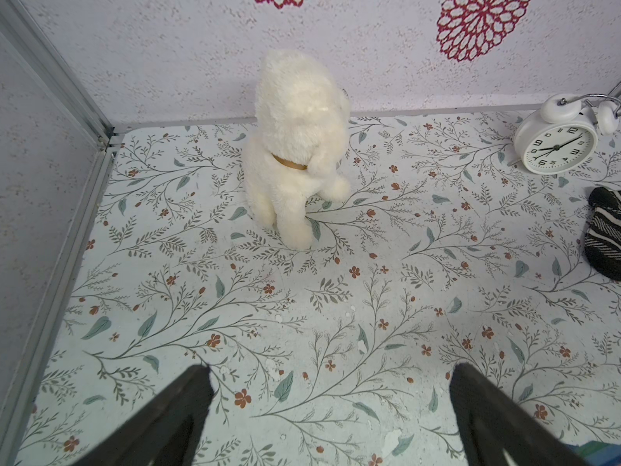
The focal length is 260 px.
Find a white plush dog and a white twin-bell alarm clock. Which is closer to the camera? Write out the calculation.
White plush dog: at (297, 146), depth: about 27.7 cm
White twin-bell alarm clock: at (555, 138), depth: about 43.7 cm
Compare the depths: 27.7 < 43.7
Closer to the camera: white plush dog
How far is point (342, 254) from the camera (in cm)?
40.0
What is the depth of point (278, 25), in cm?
42.3
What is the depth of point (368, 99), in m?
0.559
